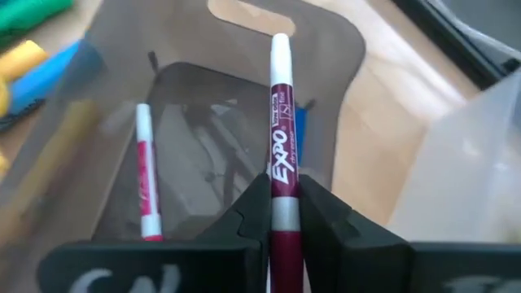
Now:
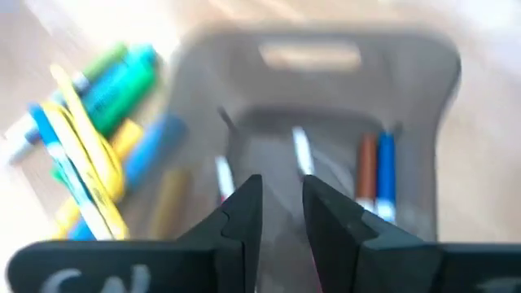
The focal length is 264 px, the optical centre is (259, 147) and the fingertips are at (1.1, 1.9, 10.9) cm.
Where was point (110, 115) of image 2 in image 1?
[1, 24]
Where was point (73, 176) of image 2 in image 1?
out of view
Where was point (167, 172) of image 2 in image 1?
[71, 104]
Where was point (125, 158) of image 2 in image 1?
[13, 78]
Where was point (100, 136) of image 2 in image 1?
out of view
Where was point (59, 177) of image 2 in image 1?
out of view
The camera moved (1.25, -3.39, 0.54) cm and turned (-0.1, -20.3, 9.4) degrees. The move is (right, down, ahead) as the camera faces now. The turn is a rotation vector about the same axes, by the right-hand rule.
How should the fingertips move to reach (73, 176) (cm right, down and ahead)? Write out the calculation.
Match in image 1: out of view, so can't triangulate
Depth ≈ 19.4 cm
Right of the camera = (x − centre x) × depth ÷ focal length = (73 − 259) × 19.4 ÷ 264 = -13.7 cm
Down from the camera = (y − centre y) × depth ÷ focal length = (176 − 147) × 19.4 ÷ 264 = 2.1 cm
Offset = (right, down, depth) − fingertips = (-13.7, 2.1, 19.4) − (1.1, 1.9, 10.9) = (-14.8, 0.2, 8.5) cm
Between the fingers? no
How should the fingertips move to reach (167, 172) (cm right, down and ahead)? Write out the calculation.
Match in image 1: (71, 104)
Lens distortion: small
Without the rotation = (71, 104) rotated by (0.1, 20.3, -9.4) degrees = (184, 130)
Parallax in y = 130 − 172 = -42 px
Pixels from centre = 130 − 147 = -17 px
Depth = (focal length × move down − pixels from centre × move ahead) ÷ parallax = (264 × (-3.39) − (-17) × 0.54) ÷ (-42) = (-894.96 − (-9.18)) ÷ (-42) = -885.78 ÷ (-42) = 21.1 cm
Right of the camera = (x − centre x) × depth ÷ focal length = (167 − 259) × 21.1 ÷ 264 = -7.4 cm
Down from the camera = (y − centre y) × depth ÷ focal length = (172 − 147) × 21.1 ÷ 264 = 2.0 cm
Offset = (right, down, depth) − fingertips = (-7.4, 2.0, 21.1) − (1.1, 1.9, 10.9) = (-8.5, 0.1, 10.2) cm
Between the fingers? no
